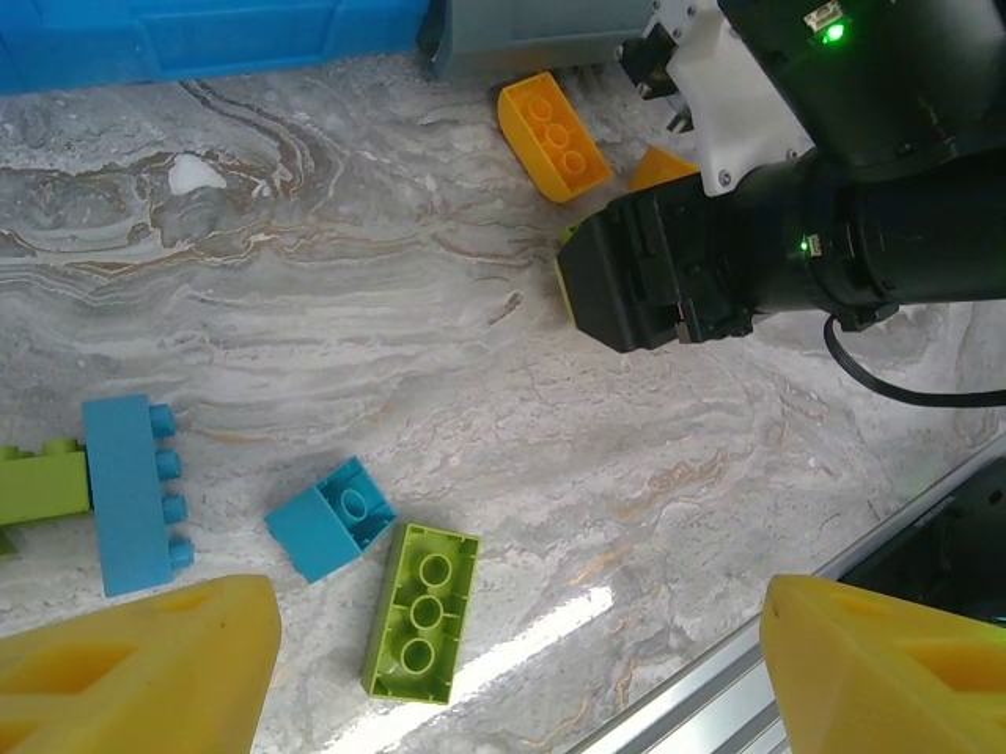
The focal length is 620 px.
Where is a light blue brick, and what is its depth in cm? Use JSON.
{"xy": [326, 527], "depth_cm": 22.5}
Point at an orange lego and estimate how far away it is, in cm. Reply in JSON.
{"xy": [550, 140], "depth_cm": 31.2}
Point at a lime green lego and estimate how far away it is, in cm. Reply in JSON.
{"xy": [414, 647], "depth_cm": 23.8}
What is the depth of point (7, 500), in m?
0.19
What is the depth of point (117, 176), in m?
0.25
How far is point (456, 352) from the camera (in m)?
0.29
